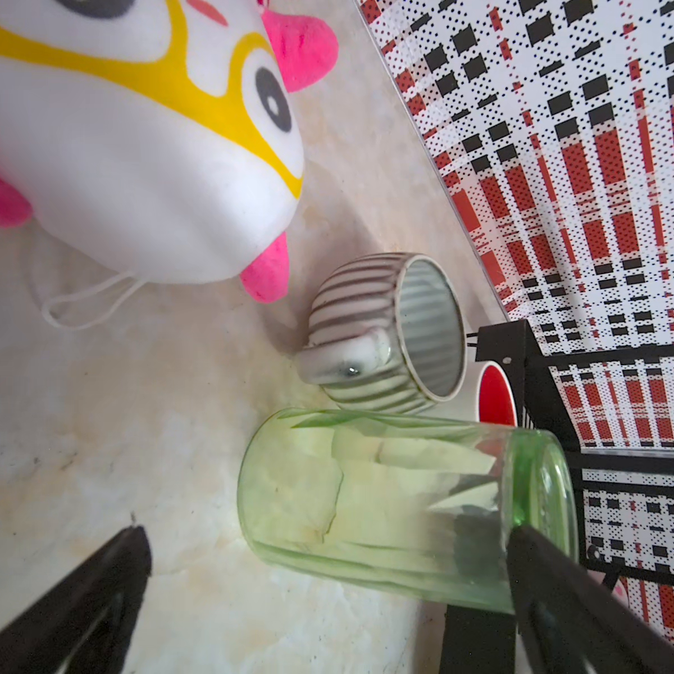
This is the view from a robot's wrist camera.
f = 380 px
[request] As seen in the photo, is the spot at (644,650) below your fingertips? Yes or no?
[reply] yes
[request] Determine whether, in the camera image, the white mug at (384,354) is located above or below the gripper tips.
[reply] above
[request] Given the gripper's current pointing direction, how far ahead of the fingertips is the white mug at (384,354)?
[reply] approx. 11 cm
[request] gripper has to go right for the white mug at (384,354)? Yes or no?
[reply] yes
